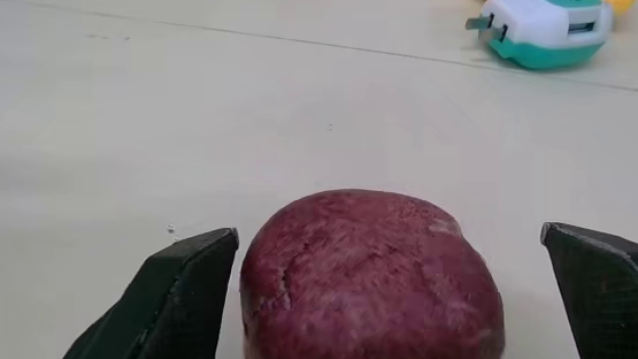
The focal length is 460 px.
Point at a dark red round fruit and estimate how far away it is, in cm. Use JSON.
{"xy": [374, 328], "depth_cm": 7.7}
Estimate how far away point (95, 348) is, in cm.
5.9
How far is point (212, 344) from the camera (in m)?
0.079
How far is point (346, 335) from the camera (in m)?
0.077
